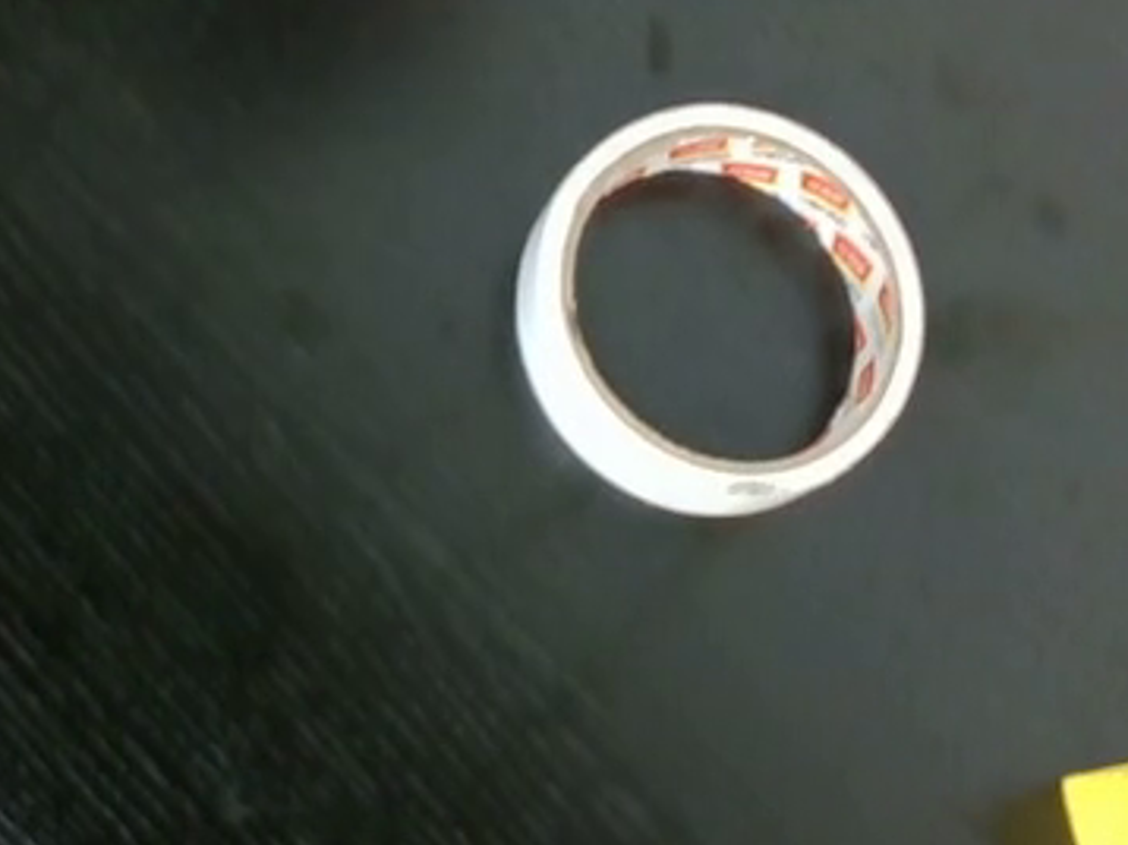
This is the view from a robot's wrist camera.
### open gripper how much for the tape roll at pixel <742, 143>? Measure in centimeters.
approximately 9.5 cm

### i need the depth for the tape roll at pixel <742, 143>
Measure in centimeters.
approximately 46.2 cm

